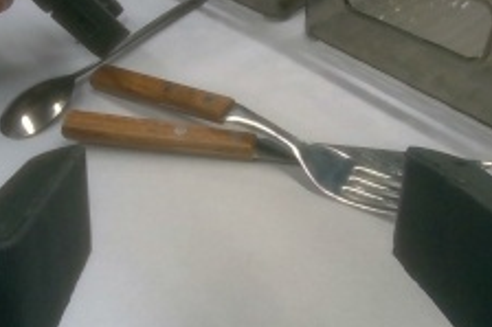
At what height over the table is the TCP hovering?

~84 mm.

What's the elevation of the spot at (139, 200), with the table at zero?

~0 mm.

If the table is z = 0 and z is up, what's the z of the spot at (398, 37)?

~28 mm.

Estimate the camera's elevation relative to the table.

~166 mm.

